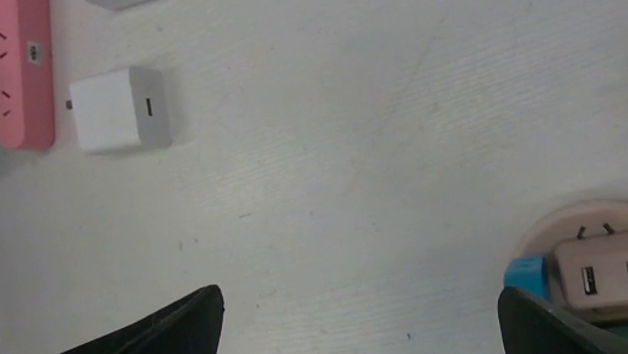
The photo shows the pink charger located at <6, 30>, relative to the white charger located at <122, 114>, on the left.
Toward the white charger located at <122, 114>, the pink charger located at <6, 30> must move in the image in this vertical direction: down.
